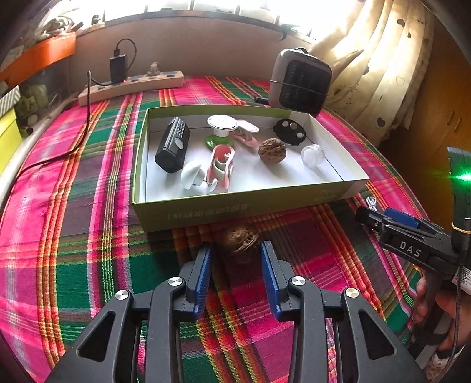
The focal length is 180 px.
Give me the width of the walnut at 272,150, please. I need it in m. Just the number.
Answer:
0.030
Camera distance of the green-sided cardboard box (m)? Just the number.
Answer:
0.146
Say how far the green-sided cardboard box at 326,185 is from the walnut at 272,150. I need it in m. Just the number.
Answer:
0.068
